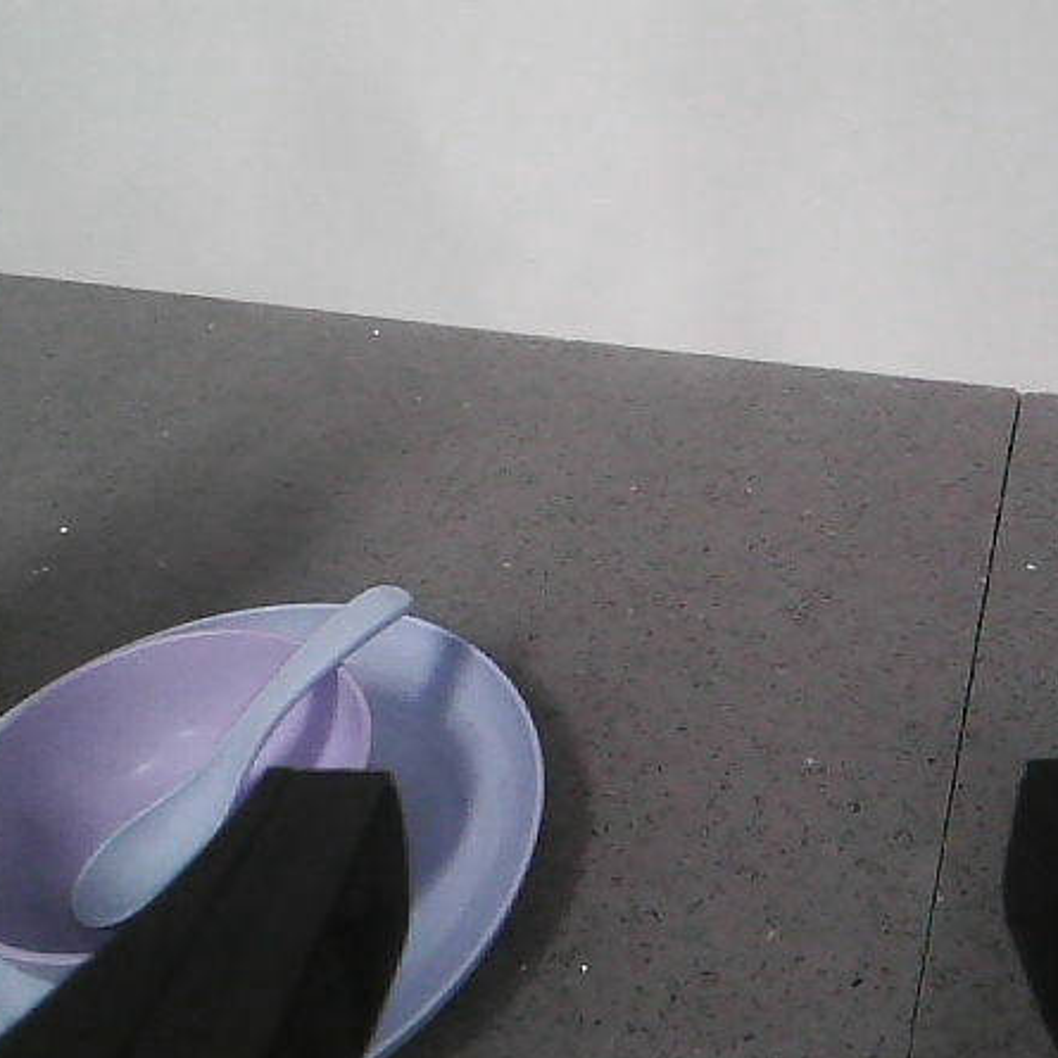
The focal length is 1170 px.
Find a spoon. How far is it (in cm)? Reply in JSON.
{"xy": [148, 849], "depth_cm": 42.6}
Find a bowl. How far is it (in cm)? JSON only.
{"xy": [112, 735], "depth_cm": 43.5}
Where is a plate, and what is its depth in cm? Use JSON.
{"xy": [455, 735], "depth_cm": 45.5}
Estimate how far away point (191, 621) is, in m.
0.537
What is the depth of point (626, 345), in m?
0.723
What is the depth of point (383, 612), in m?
0.419
